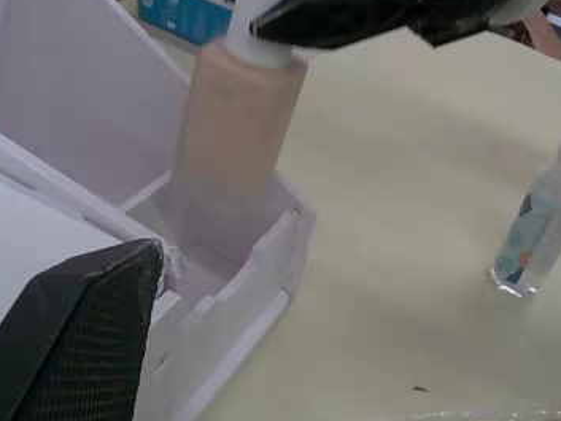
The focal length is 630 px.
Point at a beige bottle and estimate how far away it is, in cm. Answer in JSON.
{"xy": [247, 77], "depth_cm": 23.6}
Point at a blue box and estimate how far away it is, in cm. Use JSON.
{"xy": [183, 3], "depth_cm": 54.4}
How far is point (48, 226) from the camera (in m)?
0.189
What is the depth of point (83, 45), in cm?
30.1
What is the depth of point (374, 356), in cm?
32.1
